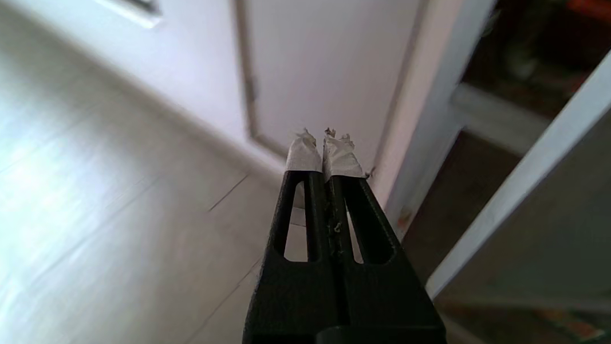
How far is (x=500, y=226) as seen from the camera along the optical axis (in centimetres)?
21.8

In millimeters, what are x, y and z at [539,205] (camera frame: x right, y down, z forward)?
(122, 17, 198)

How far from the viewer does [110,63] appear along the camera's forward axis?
1980mm

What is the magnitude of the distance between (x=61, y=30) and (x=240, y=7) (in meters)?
1.679

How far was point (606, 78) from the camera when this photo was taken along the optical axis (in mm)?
142

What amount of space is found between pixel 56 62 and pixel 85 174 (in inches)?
34.07

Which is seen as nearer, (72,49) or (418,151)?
(418,151)

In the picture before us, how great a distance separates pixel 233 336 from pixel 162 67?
1161 mm

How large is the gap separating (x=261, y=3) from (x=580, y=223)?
3.284 feet

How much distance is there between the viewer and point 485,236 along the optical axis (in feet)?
0.768

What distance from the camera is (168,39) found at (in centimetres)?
142.2

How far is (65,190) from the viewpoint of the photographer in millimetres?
1593

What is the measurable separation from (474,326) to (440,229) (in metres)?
0.381

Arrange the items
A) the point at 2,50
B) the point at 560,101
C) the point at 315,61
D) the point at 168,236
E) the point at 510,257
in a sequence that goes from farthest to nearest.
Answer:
the point at 2,50
the point at 168,236
the point at 315,61
the point at 560,101
the point at 510,257

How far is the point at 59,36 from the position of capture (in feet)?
7.035

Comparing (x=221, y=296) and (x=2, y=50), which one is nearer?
(x=221, y=296)

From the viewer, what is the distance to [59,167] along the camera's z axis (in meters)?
1.659

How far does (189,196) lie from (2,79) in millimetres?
1418

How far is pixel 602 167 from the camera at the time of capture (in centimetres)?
17.1

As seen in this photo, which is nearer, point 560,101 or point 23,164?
point 560,101

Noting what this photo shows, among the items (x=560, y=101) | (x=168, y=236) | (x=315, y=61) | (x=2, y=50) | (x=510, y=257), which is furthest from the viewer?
(x=2, y=50)

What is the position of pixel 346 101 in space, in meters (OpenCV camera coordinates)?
(0.117, -0.206, 1.083)

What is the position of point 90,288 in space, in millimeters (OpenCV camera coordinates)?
(-816, 439, 1365)
